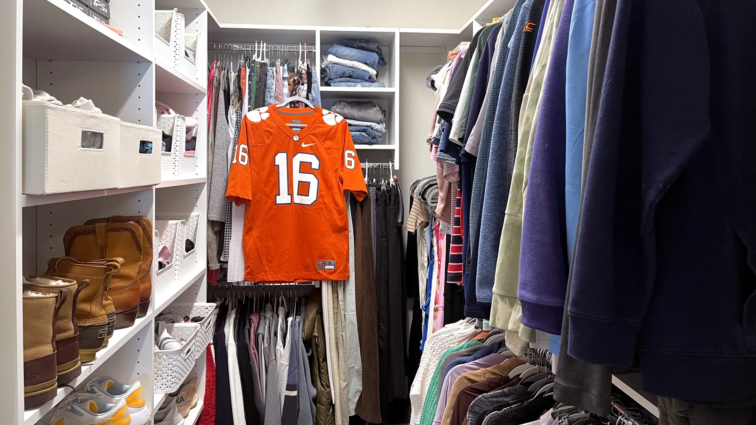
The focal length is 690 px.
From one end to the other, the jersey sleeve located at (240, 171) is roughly 38 centimetres.
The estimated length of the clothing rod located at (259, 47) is 52 centimetres.
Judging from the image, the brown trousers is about 104 centimetres long.
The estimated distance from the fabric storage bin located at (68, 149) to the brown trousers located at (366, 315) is 179 centimetres.
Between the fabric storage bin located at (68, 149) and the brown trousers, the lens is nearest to the fabric storage bin.
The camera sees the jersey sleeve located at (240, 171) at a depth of 297 centimetres.
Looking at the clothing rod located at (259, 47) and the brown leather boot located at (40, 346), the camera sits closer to the brown leather boot.
